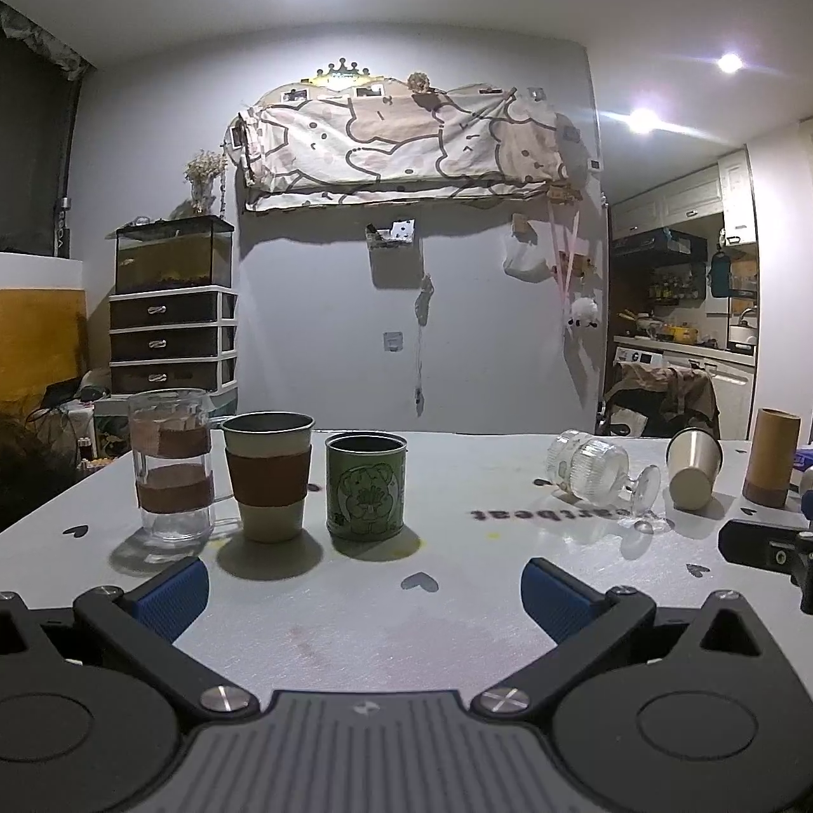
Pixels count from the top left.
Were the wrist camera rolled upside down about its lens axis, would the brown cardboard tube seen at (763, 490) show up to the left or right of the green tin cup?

left

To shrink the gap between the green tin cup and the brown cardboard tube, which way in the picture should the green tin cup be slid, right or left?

right

